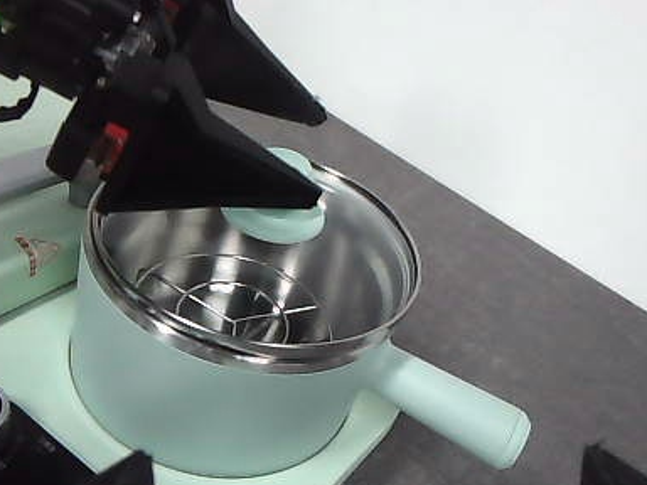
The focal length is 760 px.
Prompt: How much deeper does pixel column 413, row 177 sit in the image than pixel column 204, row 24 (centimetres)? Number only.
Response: 41.8

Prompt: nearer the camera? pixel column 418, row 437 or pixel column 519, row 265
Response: pixel column 418, row 437

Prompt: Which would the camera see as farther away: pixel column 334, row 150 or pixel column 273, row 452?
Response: pixel column 334, row 150

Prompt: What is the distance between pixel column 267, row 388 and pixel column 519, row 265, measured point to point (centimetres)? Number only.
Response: 42.6

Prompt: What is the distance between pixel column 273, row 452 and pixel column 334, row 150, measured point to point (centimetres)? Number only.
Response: 44.0

